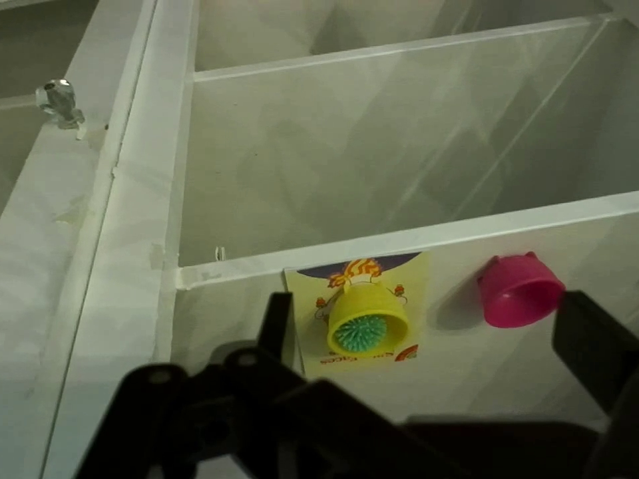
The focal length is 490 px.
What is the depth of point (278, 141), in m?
0.59
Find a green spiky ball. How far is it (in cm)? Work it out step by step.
Position in the image: (361, 332)
Endpoints: (337, 343), (387, 326)
Size in the image = √((387 − 337)² + (343 − 326)²) = 53 px
True size ≈ 3.7 cm
Depth = focal length × true size ÷ size in the image = 490 × 3.7 ÷ 53 = 34.2 cm
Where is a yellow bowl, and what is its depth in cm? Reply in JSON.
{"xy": [367, 303], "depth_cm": 32.9}
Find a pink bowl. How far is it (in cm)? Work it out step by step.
Position in the image: (508, 286)
Endpoints: (479, 296), (562, 284)
Size in the image = √((562 − 479)² + (296 − 284)²) = 84 px
True size ≈ 5.6 cm
Depth = focal length × true size ÷ size in the image = 490 × 5.6 ÷ 84 = 32.7 cm
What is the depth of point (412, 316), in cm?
39.3
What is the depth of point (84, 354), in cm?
26.3
